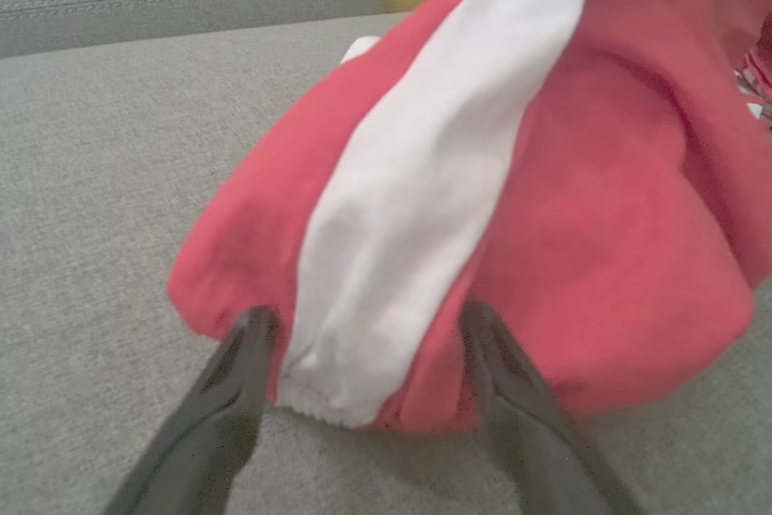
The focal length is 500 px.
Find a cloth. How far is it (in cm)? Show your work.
Pixel: (567, 225)
Endpoints: (426, 3), (702, 367)
Size in the image = √((702 − 426)² + (367 − 3)²) = 457 px
Real size ≈ 9.6 cm
Distance = focal length × real size ÷ size in the image = 500 × 9.6 ÷ 457 = 10.5 cm
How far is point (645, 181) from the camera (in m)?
0.110
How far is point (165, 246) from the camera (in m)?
0.152
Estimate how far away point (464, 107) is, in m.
0.090
